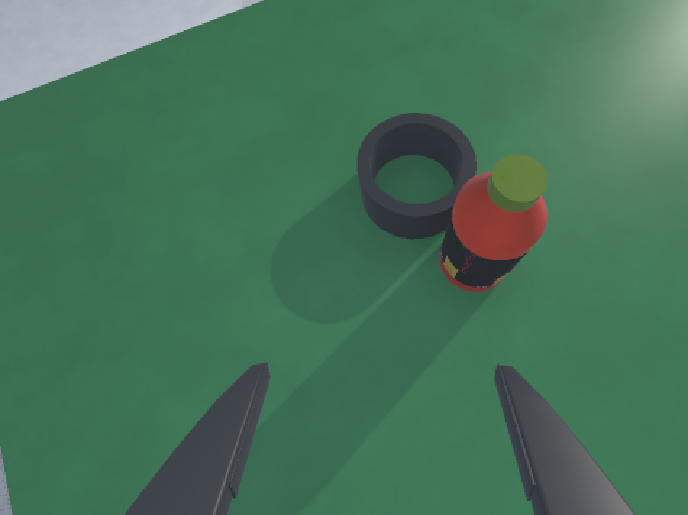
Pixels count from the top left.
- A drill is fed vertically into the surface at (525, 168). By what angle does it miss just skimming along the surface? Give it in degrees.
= 90
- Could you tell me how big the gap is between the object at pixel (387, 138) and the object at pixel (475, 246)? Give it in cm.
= 0.6
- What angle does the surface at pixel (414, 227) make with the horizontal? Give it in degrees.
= 90
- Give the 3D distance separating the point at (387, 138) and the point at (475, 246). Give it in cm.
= 14.4
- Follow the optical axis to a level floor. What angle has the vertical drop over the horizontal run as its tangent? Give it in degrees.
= 70
